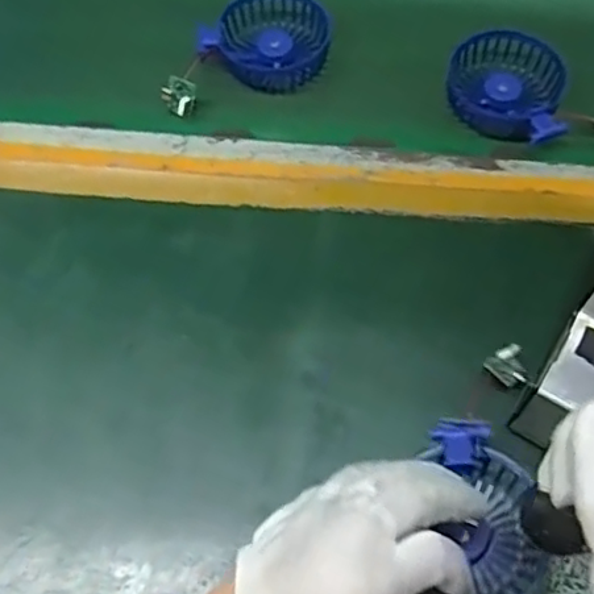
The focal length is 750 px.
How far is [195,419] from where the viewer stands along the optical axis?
1.545ft

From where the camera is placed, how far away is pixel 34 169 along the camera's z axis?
550 millimetres

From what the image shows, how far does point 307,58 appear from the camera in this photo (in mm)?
571

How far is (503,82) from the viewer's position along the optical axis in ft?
1.814

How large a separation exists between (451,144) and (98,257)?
0.279 m

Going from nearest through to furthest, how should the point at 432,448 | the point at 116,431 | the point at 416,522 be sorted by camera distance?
the point at 416,522 → the point at 432,448 → the point at 116,431

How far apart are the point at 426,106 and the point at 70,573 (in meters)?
0.410

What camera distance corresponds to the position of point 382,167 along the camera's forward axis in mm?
538

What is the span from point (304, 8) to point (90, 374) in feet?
1.046

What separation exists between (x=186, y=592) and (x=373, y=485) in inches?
5.33

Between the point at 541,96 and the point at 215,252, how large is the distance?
0.876 ft

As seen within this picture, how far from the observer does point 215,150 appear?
0.552 m

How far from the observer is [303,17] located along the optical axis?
576mm

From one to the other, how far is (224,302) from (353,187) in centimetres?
12.4

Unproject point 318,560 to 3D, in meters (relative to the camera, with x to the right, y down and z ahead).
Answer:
(0.010, 0.121, 0.349)

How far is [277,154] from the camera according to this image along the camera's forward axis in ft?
1.800

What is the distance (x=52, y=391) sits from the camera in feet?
1.586

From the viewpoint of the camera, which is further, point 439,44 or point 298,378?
point 439,44

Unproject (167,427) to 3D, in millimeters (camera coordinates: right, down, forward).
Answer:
(-80, 80, 471)

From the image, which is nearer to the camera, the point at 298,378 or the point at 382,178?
the point at 298,378

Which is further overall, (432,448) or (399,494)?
(432,448)

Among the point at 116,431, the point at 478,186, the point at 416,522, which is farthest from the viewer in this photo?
the point at 478,186

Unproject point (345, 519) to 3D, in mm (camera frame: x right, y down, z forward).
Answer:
(23, 104, 354)
